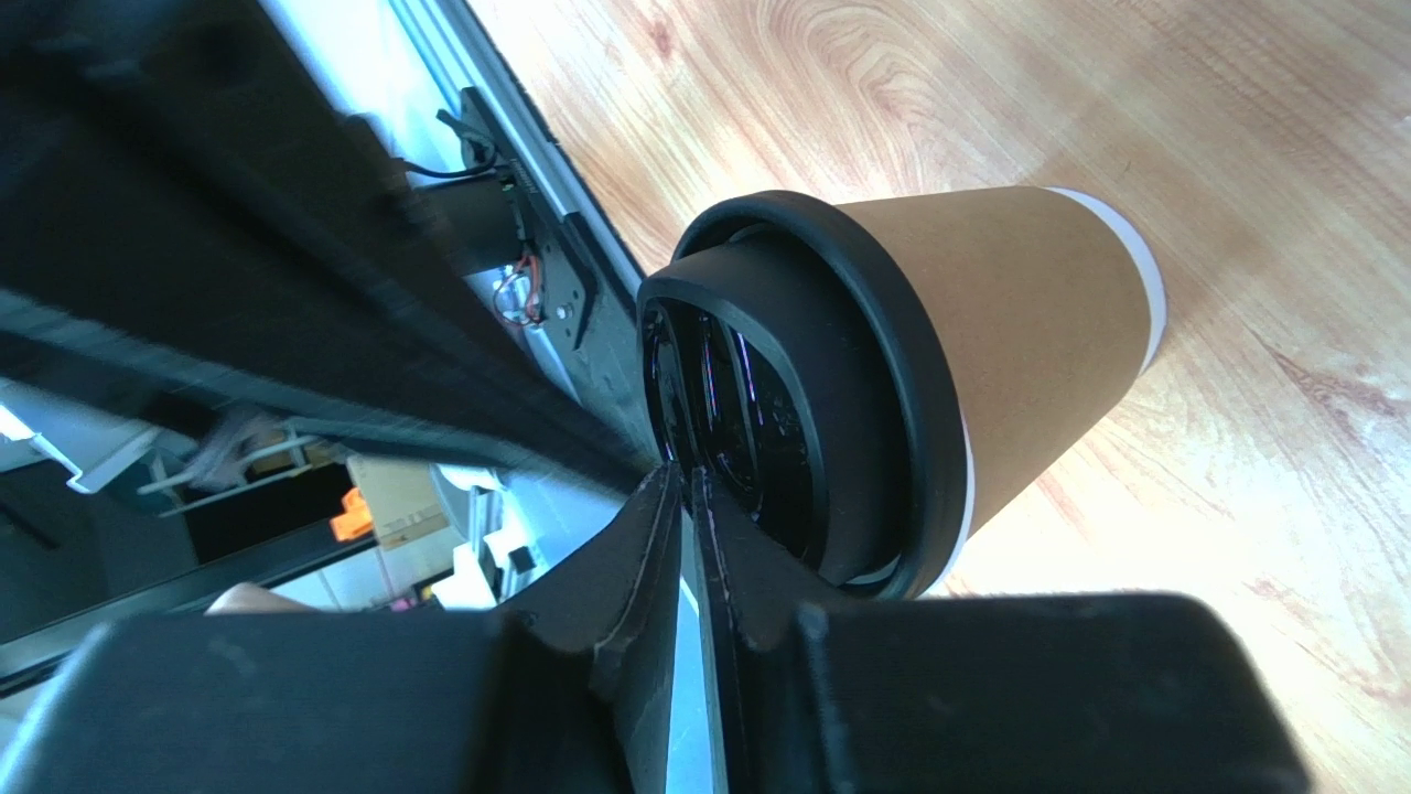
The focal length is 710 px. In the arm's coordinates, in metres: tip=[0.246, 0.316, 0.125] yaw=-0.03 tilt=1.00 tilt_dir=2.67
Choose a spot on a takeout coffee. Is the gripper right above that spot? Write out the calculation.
Takeout coffee: at (1010, 330)
Going straight down, the gripper lands at: (1015, 339)
Error right in the image ≈ 0.038 m
Error up in the image ≈ 0.035 m
Image right, in the arm's axes = (cos(yaw), sin(yaw)) = (cos(-0.03), sin(-0.03)) = (1.000, -0.030)
Image up, in the arm's axes = (-sin(yaw), cos(yaw)) = (0.030, 1.000)
Move = error right · image right + error up · image up = 0.038 · (1.000, -0.030) + 0.035 · (0.030, 1.000) = (0.039, 0.034) m
Target = tip + move = (0.246, 0.316) + (0.039, 0.034) = (0.285, 0.350) m
Length of the move = √(0.039² + 0.034²) = 0.052 m
Lined up (within 0.02 m)? 0.052 ≥ 0.02, so no
